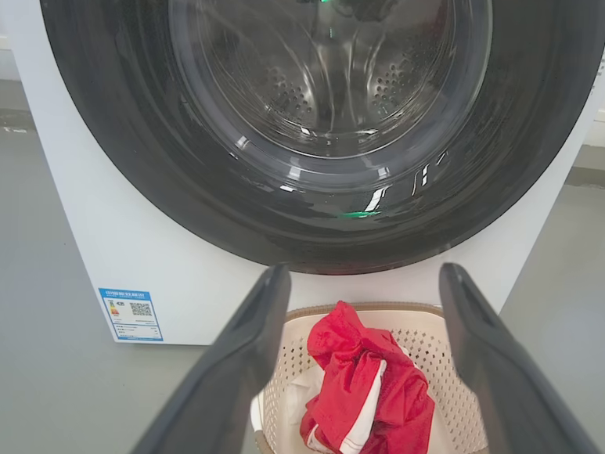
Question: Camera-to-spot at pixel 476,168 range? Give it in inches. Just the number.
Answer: 14.7

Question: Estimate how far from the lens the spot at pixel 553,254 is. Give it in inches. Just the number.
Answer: 33.3

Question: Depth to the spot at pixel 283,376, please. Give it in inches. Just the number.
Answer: 21.1

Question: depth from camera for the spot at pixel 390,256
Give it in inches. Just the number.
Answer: 17.0

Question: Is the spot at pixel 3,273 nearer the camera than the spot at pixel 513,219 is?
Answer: no

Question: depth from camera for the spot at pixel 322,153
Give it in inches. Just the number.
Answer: 17.5

